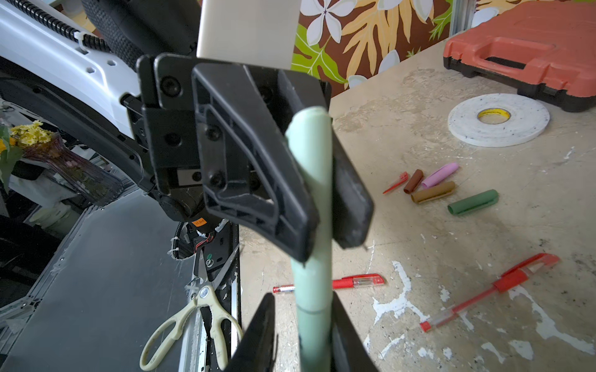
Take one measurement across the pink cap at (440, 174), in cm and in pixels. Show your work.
Real size: about 6.2 cm
Edge pixels: (423, 187), (457, 163)
Apparent size = sqrt((457 - 423)^2 + (187 - 163)^2) = 42 px
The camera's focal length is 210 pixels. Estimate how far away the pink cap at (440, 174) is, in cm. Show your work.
Depth = focal length * real size / apparent size = 210 * 6.2 / 42 = 31.0 cm
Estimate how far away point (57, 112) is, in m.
0.252
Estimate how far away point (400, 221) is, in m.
0.296
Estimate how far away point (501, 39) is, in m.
0.382
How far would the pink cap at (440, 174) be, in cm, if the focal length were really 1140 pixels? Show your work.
Depth = focal length * real size / apparent size = 1140 * 6.2 / 42 = 168.3 cm
